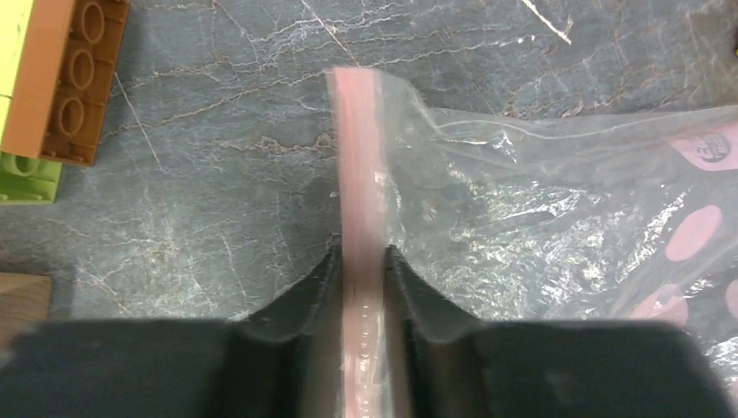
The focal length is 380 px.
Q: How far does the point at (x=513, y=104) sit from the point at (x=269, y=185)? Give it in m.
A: It comes to 0.118 meters.
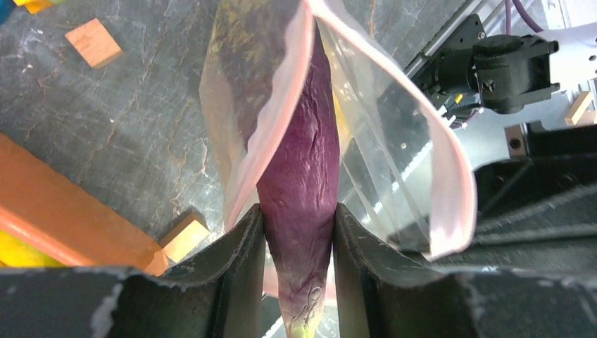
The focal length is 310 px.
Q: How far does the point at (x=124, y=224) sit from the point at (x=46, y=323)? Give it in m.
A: It comes to 0.301 meters.
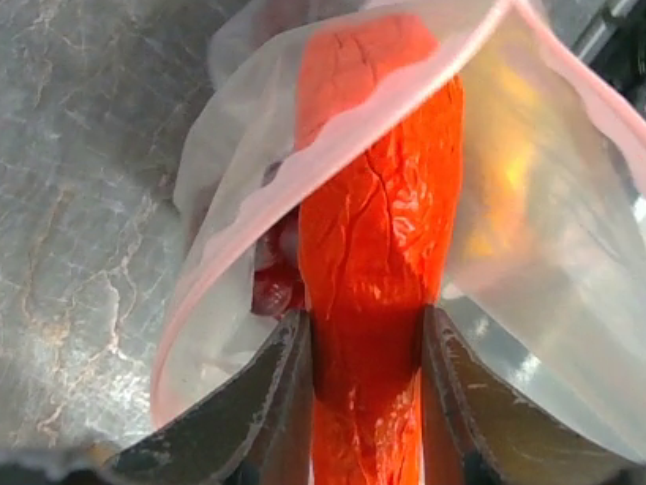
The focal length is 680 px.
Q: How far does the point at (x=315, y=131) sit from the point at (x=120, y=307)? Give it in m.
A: It comes to 0.234 meters.
